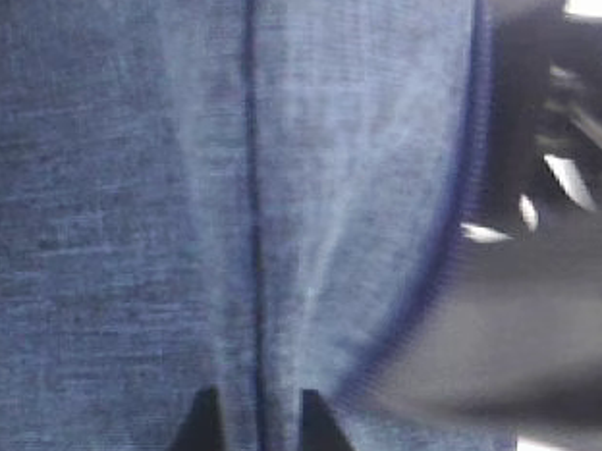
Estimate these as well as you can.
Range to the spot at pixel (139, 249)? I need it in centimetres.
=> 11.7
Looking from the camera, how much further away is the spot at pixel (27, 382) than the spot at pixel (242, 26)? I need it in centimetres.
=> 2.3
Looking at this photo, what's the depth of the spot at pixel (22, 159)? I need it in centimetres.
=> 11.7
